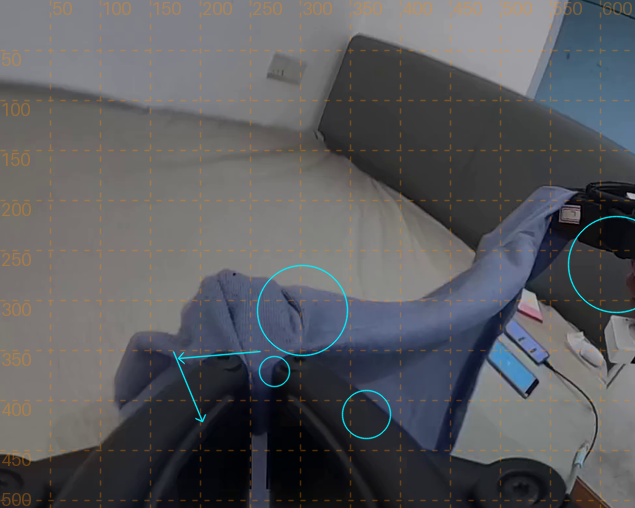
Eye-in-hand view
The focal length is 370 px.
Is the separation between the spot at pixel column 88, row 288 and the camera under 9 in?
No.
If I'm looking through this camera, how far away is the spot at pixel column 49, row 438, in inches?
10.8
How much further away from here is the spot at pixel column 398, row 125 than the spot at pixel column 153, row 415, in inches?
47.8
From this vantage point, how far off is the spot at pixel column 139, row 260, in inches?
21.1
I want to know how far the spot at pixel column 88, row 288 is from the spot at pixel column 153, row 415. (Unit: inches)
18.2
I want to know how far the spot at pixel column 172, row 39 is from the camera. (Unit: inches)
39.8
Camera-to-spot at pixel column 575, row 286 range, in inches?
35.8
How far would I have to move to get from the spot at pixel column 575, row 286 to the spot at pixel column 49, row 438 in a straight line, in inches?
45.9
